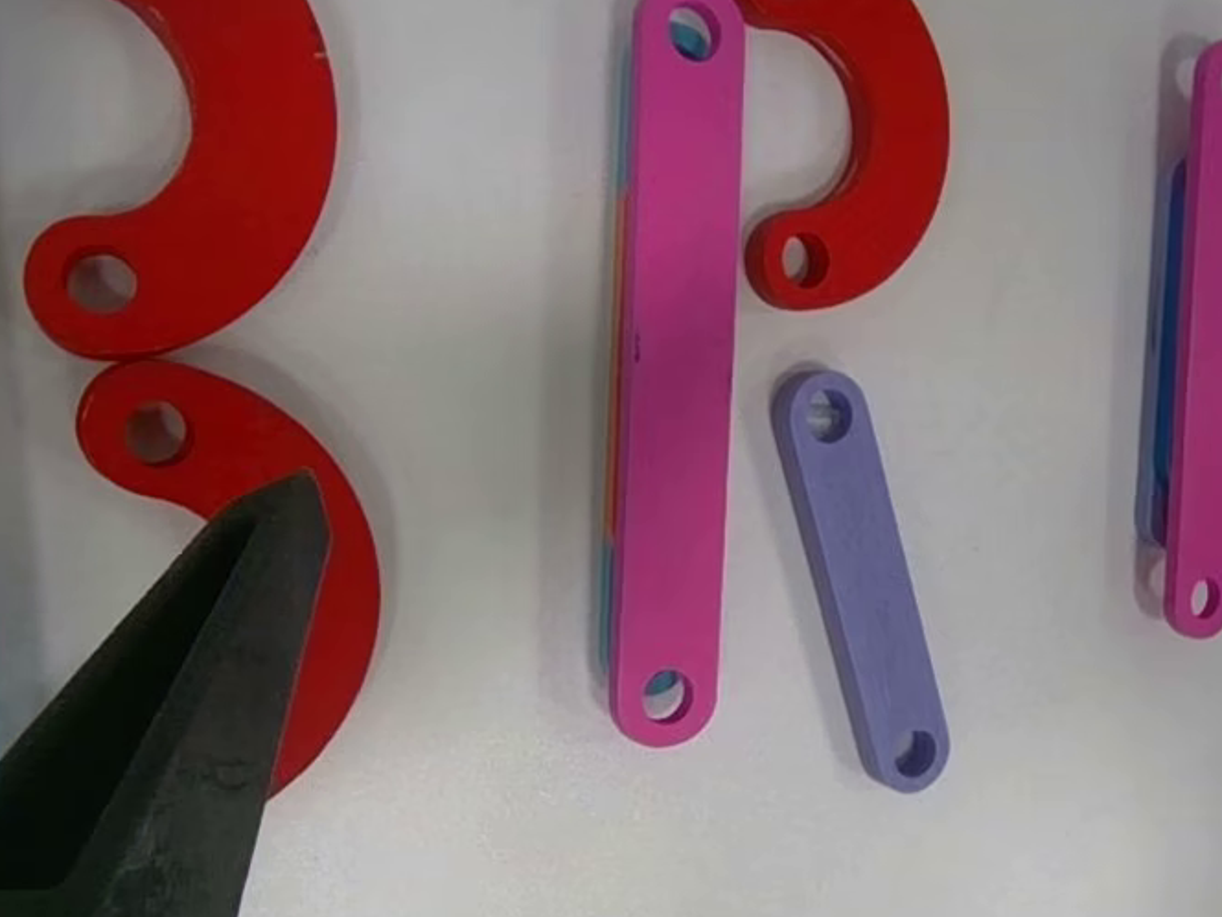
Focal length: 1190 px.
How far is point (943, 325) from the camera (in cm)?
24.1
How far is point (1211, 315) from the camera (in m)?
0.26
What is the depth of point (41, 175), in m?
0.17
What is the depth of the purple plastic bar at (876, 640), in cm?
24.0
